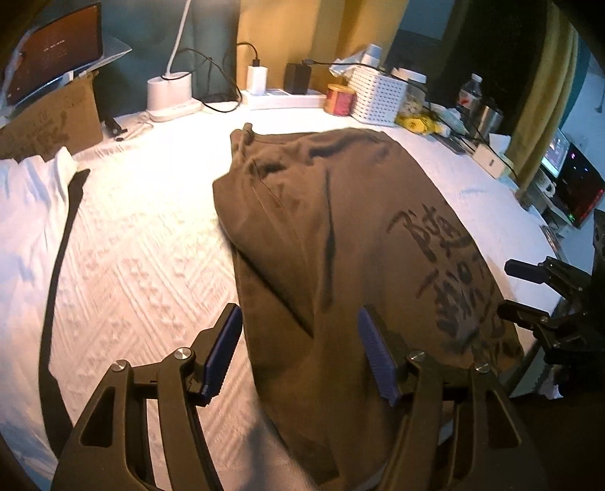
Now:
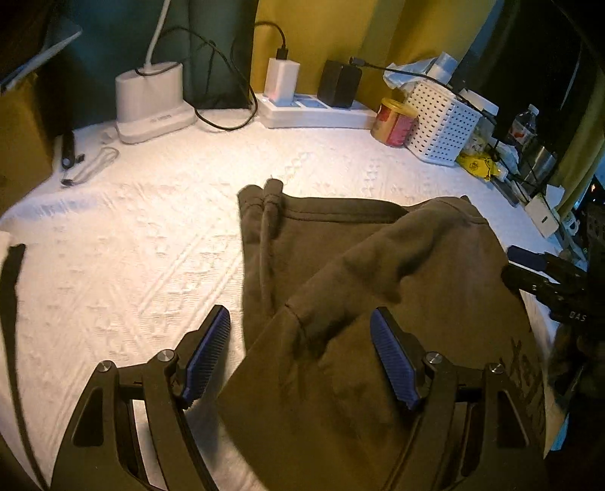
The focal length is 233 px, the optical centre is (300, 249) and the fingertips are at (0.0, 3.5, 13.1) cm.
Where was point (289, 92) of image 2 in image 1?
[262, 87]
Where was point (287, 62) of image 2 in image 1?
[260, 68]
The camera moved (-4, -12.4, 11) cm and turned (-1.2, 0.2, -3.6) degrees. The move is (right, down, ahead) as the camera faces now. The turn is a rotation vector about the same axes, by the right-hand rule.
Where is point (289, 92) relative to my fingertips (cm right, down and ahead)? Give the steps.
Same point in image 1: (262, 87)
Lens distortion: too large to triangulate
Depth ~ 24.0 cm
Right of the camera ~ -1.4 cm
Down from the camera ~ -19.4 cm
From the fingertips = (right, down, depth) - fingertips = (-1.4, -19.4, 24.0) - (0.0, 3.5, 13.1) = (-1.4, -22.9, 10.9) cm
Between the fingers? no
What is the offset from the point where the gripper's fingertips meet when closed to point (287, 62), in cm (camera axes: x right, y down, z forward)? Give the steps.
Same point in image 1: (260, 68)
Lens distortion: too large to triangulate
Depth ~ 20.9 cm
Right of the camera ~ -1.5 cm
Down from the camera ~ -22.1 cm
From the fingertips = (right, down, depth) - fingertips = (-1.5, -22.1, 20.9) - (0.0, 3.5, 13.1) = (-1.5, -25.6, 7.8) cm
Between the fingers? no
